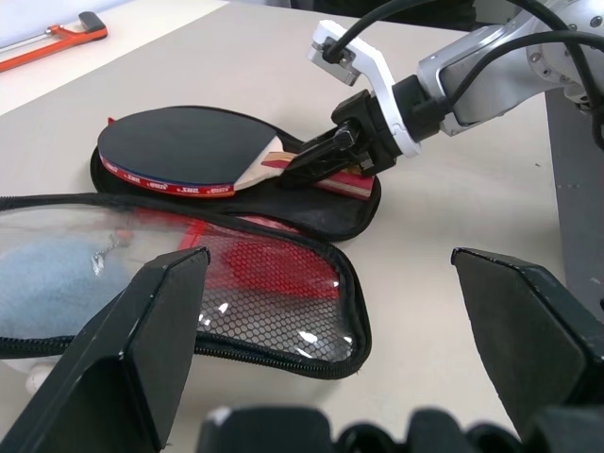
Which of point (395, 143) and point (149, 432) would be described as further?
point (395, 143)

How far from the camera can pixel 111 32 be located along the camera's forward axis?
2.104 feet

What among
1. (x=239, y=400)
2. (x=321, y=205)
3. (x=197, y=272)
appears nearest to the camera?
(x=197, y=272)

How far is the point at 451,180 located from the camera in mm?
357

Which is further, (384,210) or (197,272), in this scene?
(384,210)

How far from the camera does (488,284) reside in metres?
0.087

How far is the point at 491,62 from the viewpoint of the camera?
0.231 meters

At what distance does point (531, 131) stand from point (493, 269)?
40.4 centimetres

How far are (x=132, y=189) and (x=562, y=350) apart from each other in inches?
11.96

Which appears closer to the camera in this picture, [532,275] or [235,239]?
[532,275]

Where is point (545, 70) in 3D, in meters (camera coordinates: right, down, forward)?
(0.151, -0.099, 0.228)

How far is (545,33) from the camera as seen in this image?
20.7 centimetres

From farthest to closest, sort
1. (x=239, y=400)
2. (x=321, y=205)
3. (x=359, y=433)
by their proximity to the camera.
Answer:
(x=321, y=205)
(x=239, y=400)
(x=359, y=433)

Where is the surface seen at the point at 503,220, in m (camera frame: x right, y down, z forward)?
(0.174, -0.007, 0.320)

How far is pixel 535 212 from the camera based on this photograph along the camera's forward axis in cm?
32.5

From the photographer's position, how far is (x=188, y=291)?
0.279 feet

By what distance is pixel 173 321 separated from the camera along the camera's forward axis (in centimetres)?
7.5

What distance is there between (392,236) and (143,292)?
0.851ft

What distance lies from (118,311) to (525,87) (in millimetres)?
267

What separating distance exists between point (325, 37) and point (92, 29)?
575 millimetres

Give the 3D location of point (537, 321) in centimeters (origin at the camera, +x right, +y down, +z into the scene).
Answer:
(4.3, 1.7, 6.8)

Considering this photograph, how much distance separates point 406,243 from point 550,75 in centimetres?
14.8

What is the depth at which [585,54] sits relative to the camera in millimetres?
208
